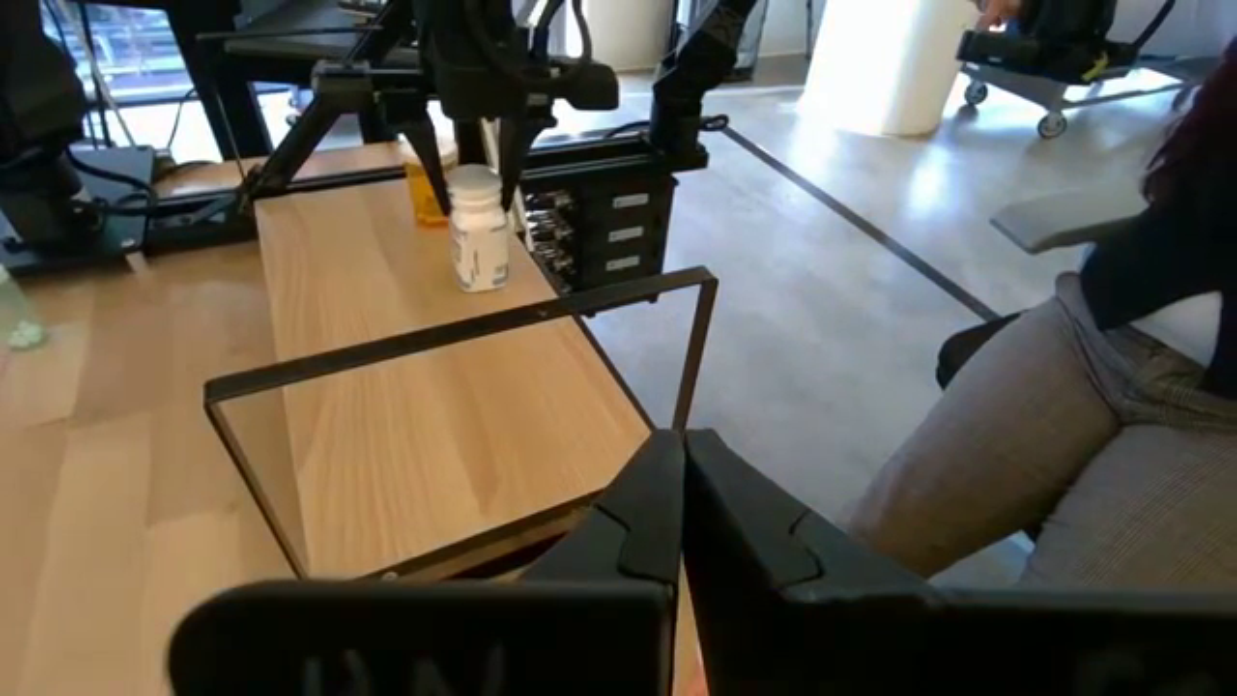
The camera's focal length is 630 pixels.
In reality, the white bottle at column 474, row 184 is 40 mm wide.
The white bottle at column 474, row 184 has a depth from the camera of 429 mm.
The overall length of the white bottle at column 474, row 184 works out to 91 mm.
